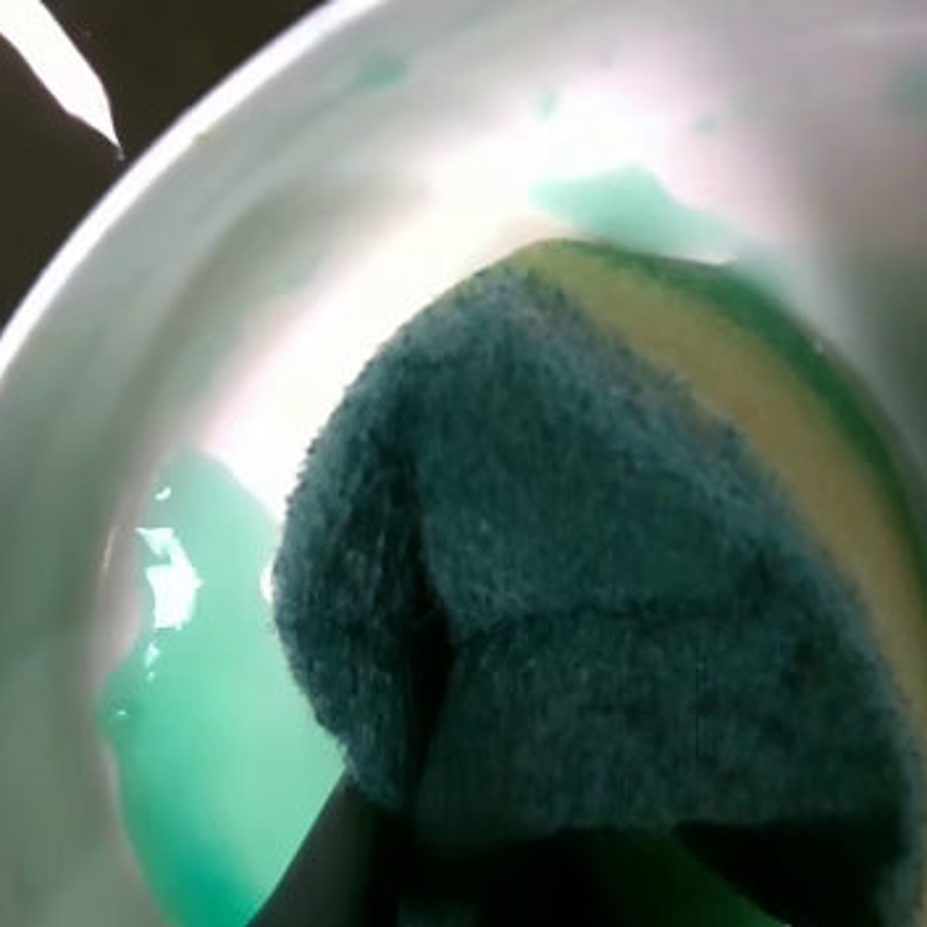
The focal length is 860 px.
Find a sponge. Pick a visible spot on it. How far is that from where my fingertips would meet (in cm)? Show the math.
Where the fingertips would meet: pixel (435, 776), depth ≈ 9.5 cm
Sponge: pixel (605, 615), depth ≈ 7.1 cm
Forward = object depth - fingertip depth = 7.1 - 9.5 = -2.4 cm
Right of the fingertips ≈ 1.4 cm
Down from the fingertips ≈ -2.2 cm
Total distance = √(forward² + right² + down²) = √((-2.4)² + 1.4² + (-2.2)²) = 3.5 cm
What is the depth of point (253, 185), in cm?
7.5
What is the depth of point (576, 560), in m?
0.071
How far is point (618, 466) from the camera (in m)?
0.070
